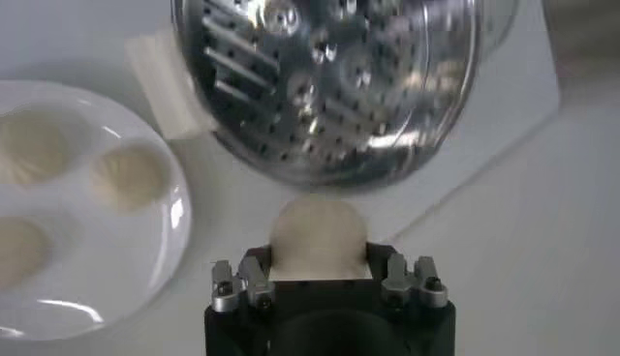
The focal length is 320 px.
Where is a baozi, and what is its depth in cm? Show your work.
Location: (319, 235)
Edges: (270, 236), (367, 236)
Size in pixels = 367 − 270 = 97 px
True size ≈ 7.0 cm
Distance from the camera = focal length × true size ÷ size in pixels = 320 × 7.0 ÷ 97 = 23.1 cm
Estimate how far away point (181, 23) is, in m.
0.243
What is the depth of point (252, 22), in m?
0.312
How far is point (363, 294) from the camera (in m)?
0.151
